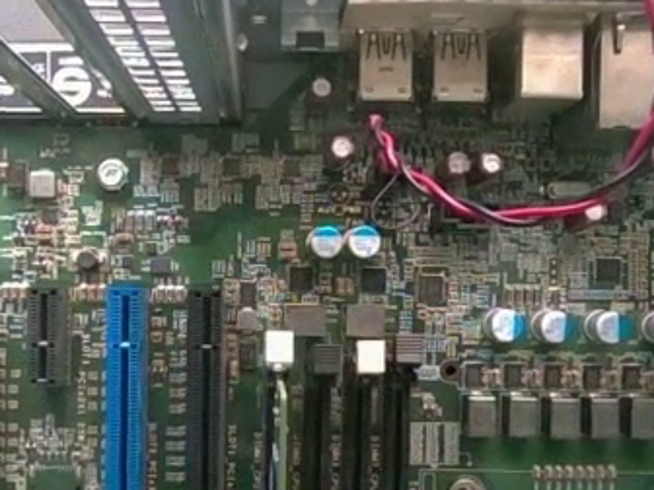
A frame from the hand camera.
the surface at column 108, row 105 distance from viewpoint:
19 cm
the surface at column 109, row 485 z-depth:
19 cm
the surface at column 207, row 302 depth from viewpoint:
19 cm
the surface at column 207, row 302 / the surface at column 643, row 43 distance:
12 cm
depth of the surface at column 429, row 113:
20 cm
the surface at column 464, row 399 distance from lens:
20 cm
